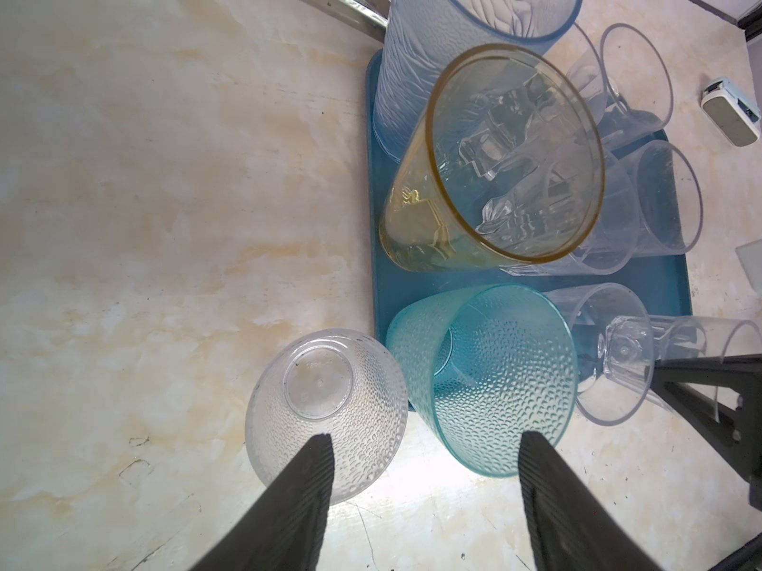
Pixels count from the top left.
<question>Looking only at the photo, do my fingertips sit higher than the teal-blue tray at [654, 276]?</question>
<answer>no</answer>
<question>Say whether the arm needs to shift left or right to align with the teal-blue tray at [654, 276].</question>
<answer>right</answer>
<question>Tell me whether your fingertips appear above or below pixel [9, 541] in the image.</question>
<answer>above</answer>
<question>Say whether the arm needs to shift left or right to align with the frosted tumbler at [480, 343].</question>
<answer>right</answer>
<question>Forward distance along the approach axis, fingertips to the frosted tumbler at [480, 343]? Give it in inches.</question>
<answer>approx. 4.4 in</answer>
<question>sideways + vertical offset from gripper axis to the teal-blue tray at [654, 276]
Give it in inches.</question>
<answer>right: 10.6 in; down: 3.3 in</answer>
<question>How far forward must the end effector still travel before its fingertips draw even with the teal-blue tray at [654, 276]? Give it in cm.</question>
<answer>approx. 26.8 cm</answer>
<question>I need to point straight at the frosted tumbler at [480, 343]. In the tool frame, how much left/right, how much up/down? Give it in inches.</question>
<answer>right: 1.6 in; down: 2.0 in</answer>
